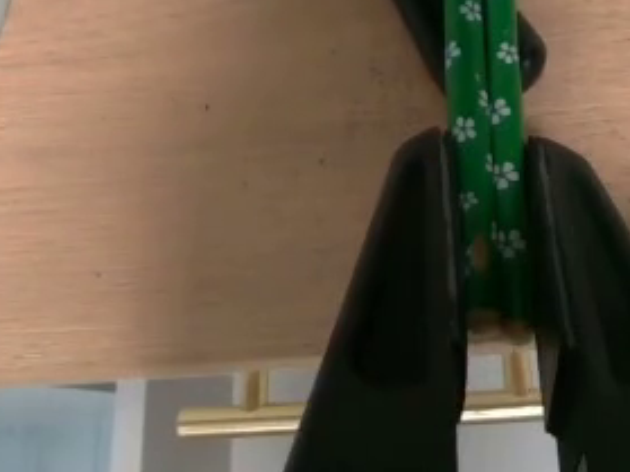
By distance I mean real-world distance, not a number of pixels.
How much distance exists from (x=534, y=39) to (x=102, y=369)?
0.354 feet

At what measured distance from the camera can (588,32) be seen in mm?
146

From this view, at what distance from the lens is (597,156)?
0.139 m

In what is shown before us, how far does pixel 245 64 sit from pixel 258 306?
56 millimetres

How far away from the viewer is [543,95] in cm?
14.4

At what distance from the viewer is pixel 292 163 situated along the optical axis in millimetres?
159

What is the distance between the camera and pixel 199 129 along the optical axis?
16.8 cm

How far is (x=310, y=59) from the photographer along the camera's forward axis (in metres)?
0.166

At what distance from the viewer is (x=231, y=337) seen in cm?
15.2

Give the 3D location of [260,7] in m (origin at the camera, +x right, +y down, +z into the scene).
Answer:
(-0.012, -0.054, 0.174)

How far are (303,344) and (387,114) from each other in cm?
5.1

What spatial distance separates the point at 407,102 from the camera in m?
0.156

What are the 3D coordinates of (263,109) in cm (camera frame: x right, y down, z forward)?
(-1.1, -2.8, 16.5)

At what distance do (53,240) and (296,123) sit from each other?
2.25 inches
